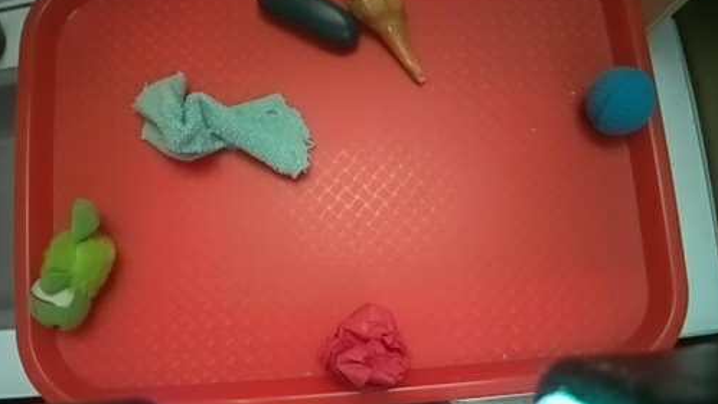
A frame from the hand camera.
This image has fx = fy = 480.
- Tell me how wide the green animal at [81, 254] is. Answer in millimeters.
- 35 mm
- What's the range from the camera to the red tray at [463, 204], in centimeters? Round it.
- 29 cm
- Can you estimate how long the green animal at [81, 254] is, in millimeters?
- 65 mm
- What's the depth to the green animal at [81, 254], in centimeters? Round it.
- 25 cm
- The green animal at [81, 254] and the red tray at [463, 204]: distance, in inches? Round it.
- 9 in
